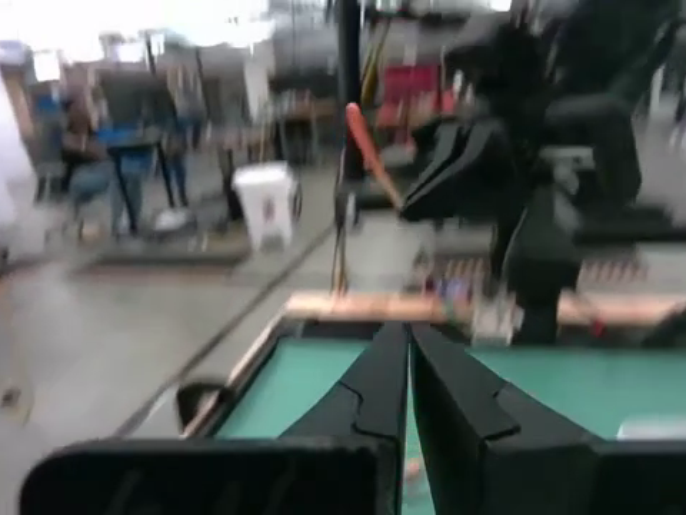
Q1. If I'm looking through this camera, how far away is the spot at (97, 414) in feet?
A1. 6.5 ft.

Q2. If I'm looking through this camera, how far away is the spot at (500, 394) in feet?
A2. 0.2 ft.

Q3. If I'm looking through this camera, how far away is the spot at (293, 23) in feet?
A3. 16.4 ft.

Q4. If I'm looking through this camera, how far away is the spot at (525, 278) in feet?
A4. 1.9 ft.

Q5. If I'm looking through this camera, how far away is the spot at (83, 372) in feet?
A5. 7.6 ft.

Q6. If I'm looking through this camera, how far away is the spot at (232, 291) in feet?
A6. 10.2 ft.

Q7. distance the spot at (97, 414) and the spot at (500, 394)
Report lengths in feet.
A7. 7.5 ft.

